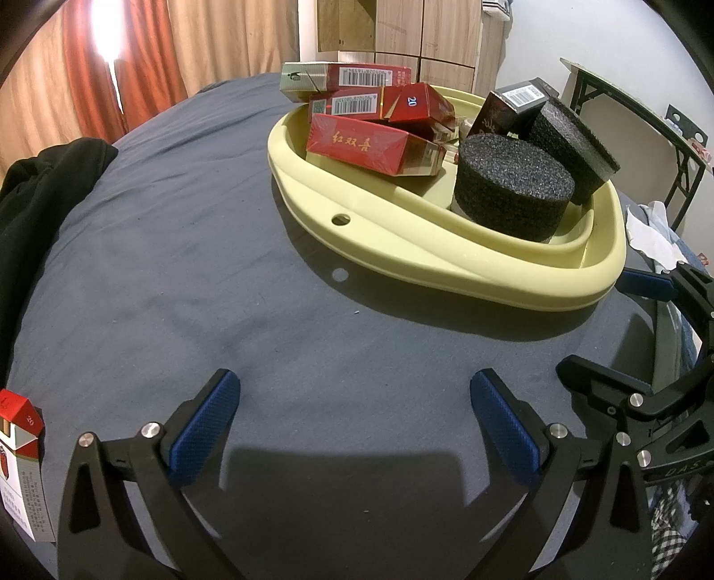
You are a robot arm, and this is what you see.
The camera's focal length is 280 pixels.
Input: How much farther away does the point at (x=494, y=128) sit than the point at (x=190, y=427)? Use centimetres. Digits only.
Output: 6.8
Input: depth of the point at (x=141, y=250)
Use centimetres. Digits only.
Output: 15.5
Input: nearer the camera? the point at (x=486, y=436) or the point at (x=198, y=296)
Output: point at (x=486, y=436)
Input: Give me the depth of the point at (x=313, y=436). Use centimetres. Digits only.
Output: 9.8
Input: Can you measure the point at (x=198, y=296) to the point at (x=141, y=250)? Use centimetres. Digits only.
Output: 7.9
